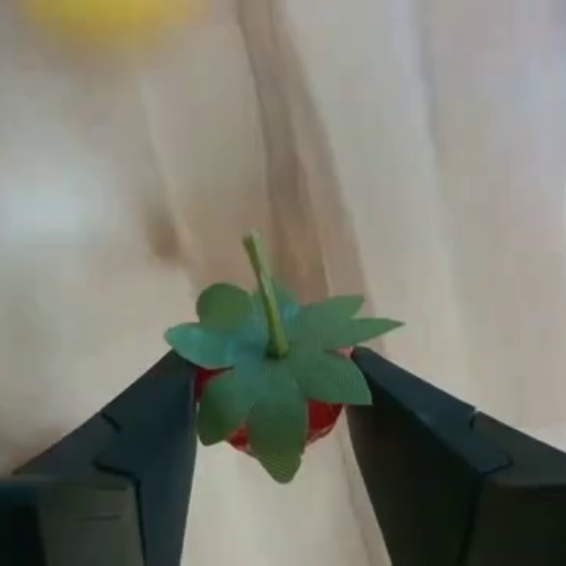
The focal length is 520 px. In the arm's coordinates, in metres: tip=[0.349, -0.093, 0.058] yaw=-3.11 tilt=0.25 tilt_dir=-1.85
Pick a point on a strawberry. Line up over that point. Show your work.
Strawberry: pixel (266, 345)
Spot straight below the gripper: (286, 370)
Error right in the picture ≈ -0.006 m
Error up in the picture ≈ 0.008 m
Picture right, in the arm's axes = (cos(yaw), sin(yaw)) = (cos(-3.11), sin(-3.11)) = (-1.000, -0.032)
Picture up, in the arm's axes = (-sin(yaw), cos(yaw)) = (0.032, -1.000)
Move = error right × picture right + error up × picture up = -0.006 × (-1.000, -0.032) + 0.008 × (0.032, -1.000) = (0.006, -0.008) m
New position = tip + move = (0.349, -0.093) + (0.006, -0.008) = (0.355, -0.101) m
Distance to move = √(0.006² + (-0.008)²) = 0.010 m
Lined up to begin with (within 0.02 m)? 0.010 < 0.02, so yes
